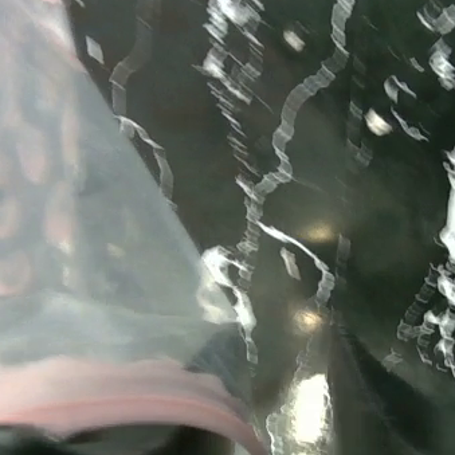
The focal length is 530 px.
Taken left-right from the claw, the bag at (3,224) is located 15.1 centimetres to the left.
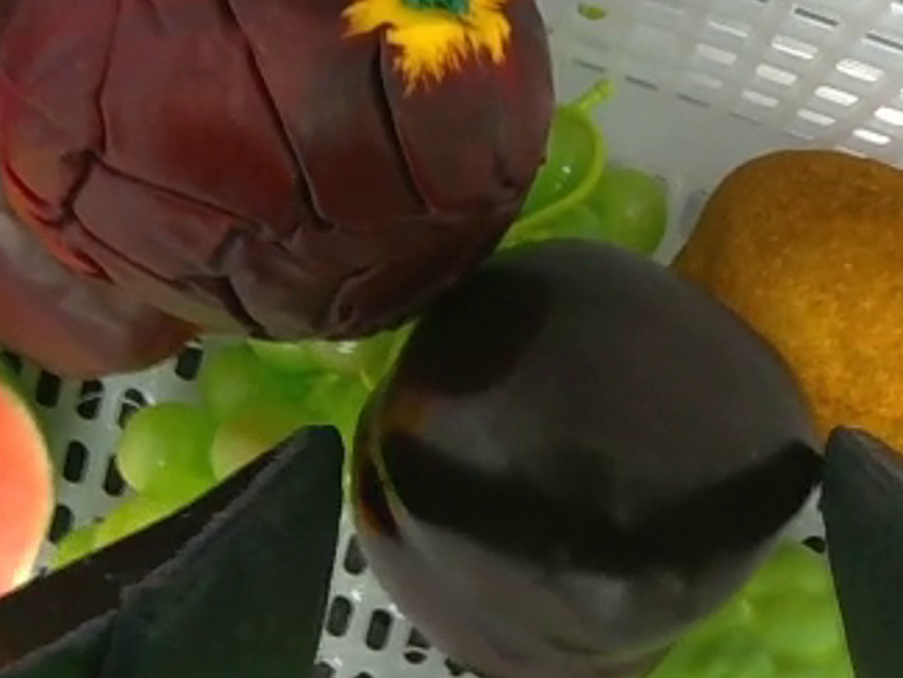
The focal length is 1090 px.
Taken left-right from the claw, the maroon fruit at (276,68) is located 3.1 centimetres to the left.
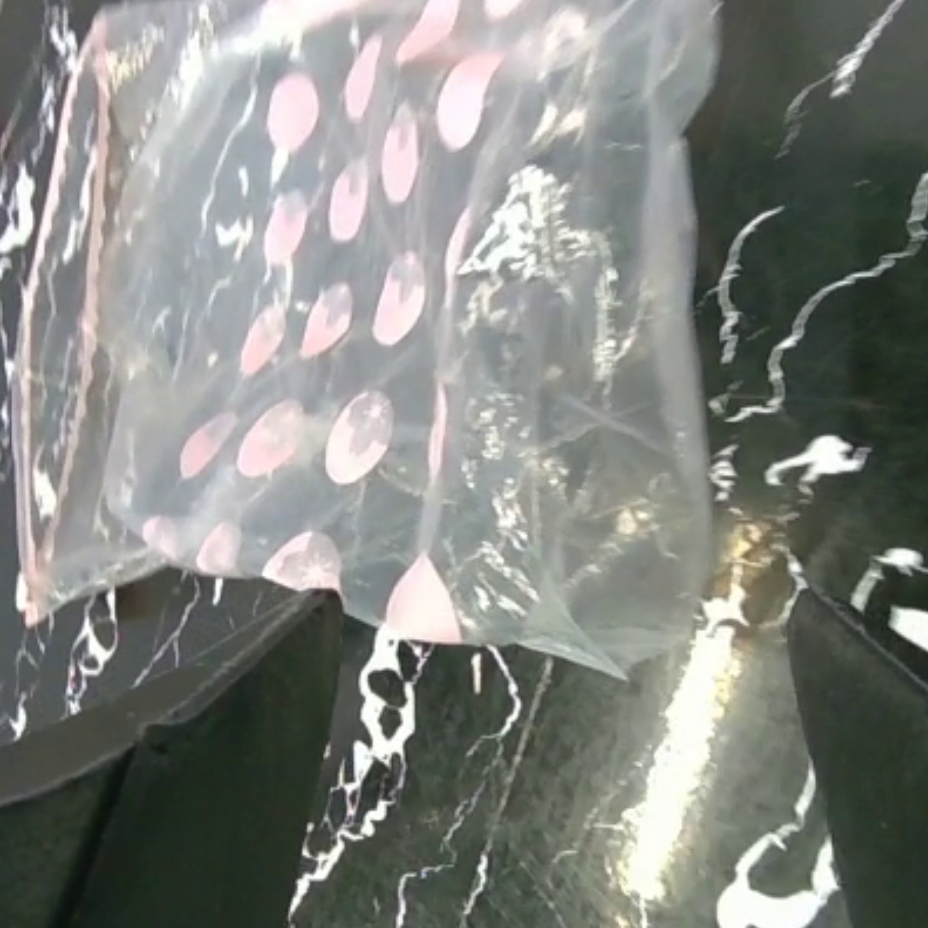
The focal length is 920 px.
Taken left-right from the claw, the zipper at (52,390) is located 22.8 centimetres to the left.
